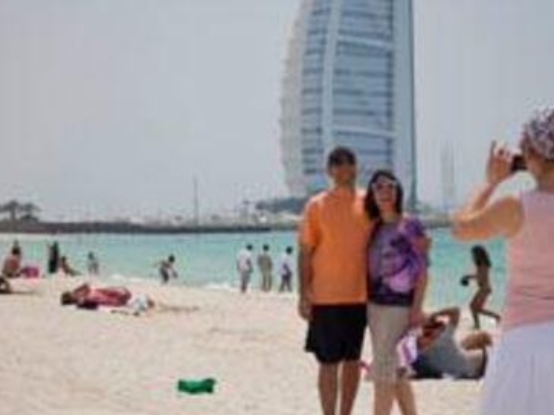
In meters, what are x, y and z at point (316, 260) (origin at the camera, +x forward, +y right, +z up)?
(5.58, 0.22, -0.29)

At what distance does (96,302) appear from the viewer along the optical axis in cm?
1729

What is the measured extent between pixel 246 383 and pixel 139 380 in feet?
3.07

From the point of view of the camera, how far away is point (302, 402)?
25.7ft

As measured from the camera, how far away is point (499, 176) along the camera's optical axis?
316 centimetres

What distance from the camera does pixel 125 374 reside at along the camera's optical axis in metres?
8.80

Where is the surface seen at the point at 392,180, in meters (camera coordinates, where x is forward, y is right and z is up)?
(5.49, 0.62, 0.14)

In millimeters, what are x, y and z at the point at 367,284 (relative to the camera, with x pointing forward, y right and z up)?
(5582, 490, -419)

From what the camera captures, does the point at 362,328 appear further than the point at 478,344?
No

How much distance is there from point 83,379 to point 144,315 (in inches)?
327

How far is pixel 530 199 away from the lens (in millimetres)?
3059

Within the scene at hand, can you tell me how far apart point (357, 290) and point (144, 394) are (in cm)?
264

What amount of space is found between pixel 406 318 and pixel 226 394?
9.64ft

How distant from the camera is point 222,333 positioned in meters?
14.2

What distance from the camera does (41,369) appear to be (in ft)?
28.0

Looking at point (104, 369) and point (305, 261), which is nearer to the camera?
point (305, 261)

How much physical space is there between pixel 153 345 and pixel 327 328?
20.7 feet

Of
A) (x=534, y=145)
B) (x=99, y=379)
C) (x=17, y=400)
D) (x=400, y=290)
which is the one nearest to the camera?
(x=534, y=145)

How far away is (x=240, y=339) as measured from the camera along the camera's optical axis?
1334 centimetres

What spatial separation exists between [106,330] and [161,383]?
4999mm

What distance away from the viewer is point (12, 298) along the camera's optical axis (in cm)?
1973

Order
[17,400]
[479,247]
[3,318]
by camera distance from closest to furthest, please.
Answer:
[17,400], [479,247], [3,318]
